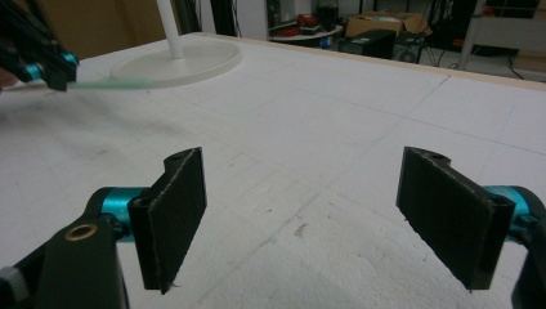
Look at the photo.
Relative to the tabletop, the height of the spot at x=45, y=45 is 8 cm.
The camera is 13 cm above the tabletop.
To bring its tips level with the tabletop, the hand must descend 6 cm.
